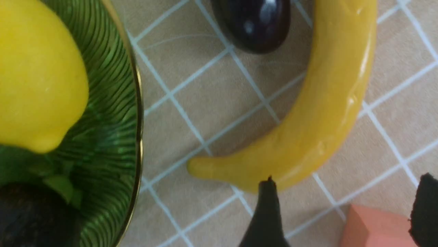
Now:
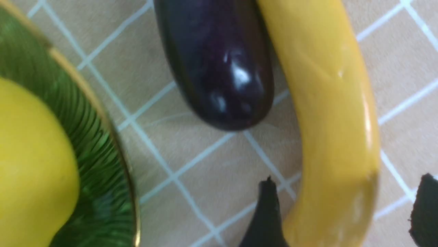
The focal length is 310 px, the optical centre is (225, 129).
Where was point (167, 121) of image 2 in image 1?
[165, 44]
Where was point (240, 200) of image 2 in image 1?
[226, 114]
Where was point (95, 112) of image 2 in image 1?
[104, 27]
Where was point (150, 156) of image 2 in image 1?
[150, 75]
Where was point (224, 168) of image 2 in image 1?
[214, 86]
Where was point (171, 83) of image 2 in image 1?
[170, 9]
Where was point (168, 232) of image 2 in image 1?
[163, 144]
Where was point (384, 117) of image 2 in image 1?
hidden
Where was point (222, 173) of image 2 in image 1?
[212, 91]
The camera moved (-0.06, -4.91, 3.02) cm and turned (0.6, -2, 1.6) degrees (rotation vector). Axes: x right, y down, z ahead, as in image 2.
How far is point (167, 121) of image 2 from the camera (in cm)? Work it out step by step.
Same point in image 1: (165, 44)
Lens distortion: small
Without the rotation = (165, 44) rotated by (-0.6, 2, -1.6) degrees = (174, 50)
Shift in y = 50 - 121 = -71 px
Pixels from centre = 50 - 129 = -79 px
Depth = (focal length × move down - pixels from centre × move ahead) / shift = (310 × (-4.91) - (-79) × 3.02) / (-71) = (-1522.1 - (-238.58)) / (-71) = -1283.52 / (-71) = 18.1 cm
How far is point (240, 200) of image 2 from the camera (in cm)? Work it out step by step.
Same point in image 1: (226, 114)
Lens distortion: small
Without the rotation = (226, 114) rotated by (-0.6, 2, -1.6) degrees = (236, 117)
Shift in y = 117 - 200 = -83 px
Pixels from centre = 117 - 129 = -12 px
Depth = (focal length × move down - pixels from centre × move ahead) / shift = (310 × (-4.91) - (-12) × 3.02) / (-83) = (-1522.1 - (-36.24)) / (-83) = -1485.86 / (-83) = 17.9 cm
